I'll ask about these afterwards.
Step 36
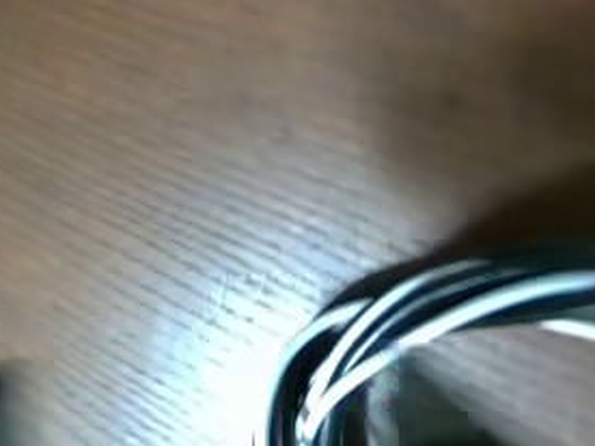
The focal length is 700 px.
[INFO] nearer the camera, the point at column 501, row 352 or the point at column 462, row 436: the point at column 462, row 436
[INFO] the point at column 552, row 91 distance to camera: 14.8 centimetres
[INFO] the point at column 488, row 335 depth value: 15.8 centimetres
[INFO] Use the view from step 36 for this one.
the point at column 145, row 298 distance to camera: 18.2 centimetres
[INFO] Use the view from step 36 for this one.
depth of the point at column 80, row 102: 18.0 centimetres
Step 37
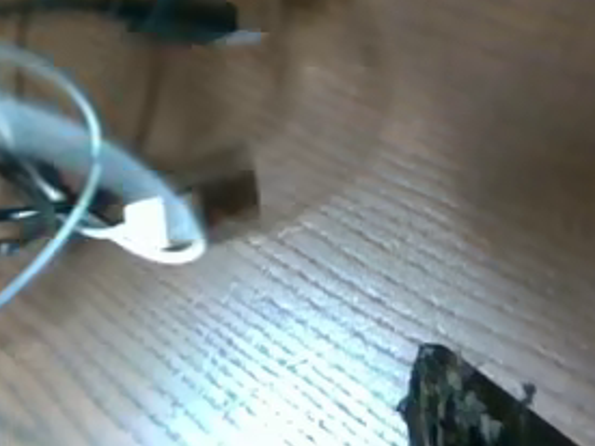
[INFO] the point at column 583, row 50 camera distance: 15.3 centimetres
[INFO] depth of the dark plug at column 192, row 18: 18.8 centimetres
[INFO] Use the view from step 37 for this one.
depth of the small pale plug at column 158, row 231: 19.2 centimetres
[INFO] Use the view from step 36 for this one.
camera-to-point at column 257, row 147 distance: 16.8 centimetres
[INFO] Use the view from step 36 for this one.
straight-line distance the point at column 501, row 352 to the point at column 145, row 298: 8.6 centimetres
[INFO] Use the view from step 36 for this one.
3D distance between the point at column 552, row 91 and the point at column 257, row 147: 6.4 centimetres
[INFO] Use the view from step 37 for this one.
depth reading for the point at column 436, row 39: 16.4 centimetres
